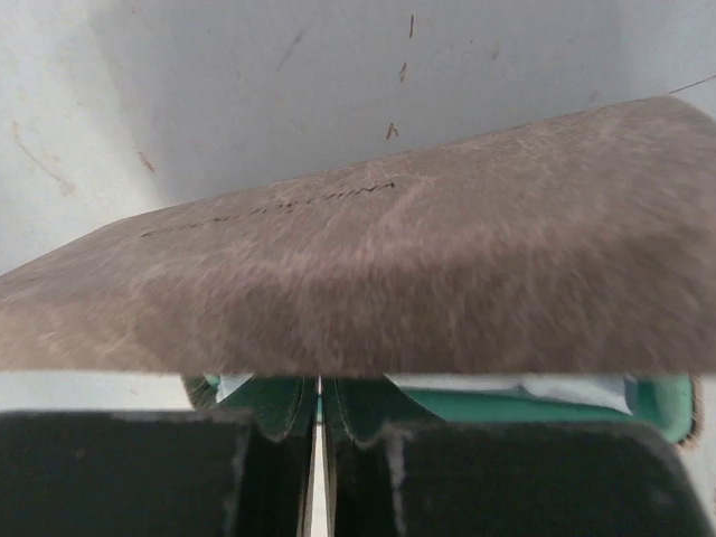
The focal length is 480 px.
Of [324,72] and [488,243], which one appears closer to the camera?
[488,243]

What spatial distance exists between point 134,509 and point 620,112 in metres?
0.109

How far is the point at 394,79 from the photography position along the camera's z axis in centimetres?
13.1

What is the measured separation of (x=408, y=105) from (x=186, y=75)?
7.6cm

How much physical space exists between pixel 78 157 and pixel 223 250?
0.473ft

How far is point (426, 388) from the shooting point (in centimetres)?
15.0

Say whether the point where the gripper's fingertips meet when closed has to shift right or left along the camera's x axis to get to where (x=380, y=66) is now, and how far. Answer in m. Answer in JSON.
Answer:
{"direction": "right", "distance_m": 0.018}

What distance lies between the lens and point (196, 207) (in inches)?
5.93

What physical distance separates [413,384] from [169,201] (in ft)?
0.360

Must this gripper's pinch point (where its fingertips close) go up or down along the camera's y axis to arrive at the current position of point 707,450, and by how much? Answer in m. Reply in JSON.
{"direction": "down", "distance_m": 0.031}

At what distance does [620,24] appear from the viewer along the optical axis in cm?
10.9

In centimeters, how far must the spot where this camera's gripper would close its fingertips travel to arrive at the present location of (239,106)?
7.3

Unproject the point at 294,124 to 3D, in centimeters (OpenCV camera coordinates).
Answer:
(-2.0, -4.4, 14.7)

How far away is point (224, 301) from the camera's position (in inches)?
2.70

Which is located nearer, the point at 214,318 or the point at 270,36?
the point at 214,318

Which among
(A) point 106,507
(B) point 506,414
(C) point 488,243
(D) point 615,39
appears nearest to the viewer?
(A) point 106,507

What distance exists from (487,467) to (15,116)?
0.774ft

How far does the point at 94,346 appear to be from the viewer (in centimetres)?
8.5

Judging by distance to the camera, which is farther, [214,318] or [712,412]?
[712,412]

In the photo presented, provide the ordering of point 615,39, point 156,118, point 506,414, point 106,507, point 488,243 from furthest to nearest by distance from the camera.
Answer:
1. point 156,118
2. point 506,414
3. point 615,39
4. point 488,243
5. point 106,507

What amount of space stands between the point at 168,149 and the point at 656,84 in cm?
14.6

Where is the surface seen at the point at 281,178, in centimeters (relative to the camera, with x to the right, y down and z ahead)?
(-2.5, -2.9, 15.5)

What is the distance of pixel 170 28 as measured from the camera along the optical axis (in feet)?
0.494

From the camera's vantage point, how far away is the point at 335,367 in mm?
65

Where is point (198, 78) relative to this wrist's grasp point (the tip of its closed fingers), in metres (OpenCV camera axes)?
(-0.040, -0.079, 0.005)

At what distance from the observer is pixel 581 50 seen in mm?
114

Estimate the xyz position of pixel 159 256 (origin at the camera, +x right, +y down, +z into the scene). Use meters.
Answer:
(-0.039, -0.002, 0.092)
